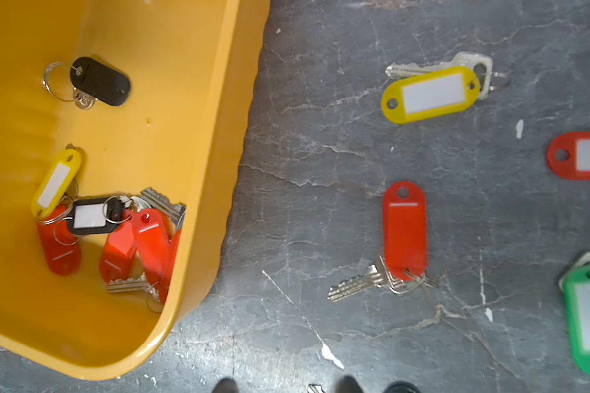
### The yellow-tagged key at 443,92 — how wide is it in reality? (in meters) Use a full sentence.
The real-world width of the yellow-tagged key at 443,92 is close to 0.022 m.

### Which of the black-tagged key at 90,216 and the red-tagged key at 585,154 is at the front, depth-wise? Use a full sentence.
Weighing the black-tagged key at 90,216 against the red-tagged key at 585,154 for camera distance, the nearer is the red-tagged key.

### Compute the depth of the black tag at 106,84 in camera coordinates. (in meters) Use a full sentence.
The estimated depth of the black tag at 106,84 from the camera is 0.229 m.

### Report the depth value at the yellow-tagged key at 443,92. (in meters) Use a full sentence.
The image puts the yellow-tagged key at 443,92 at a depth of 0.177 m.

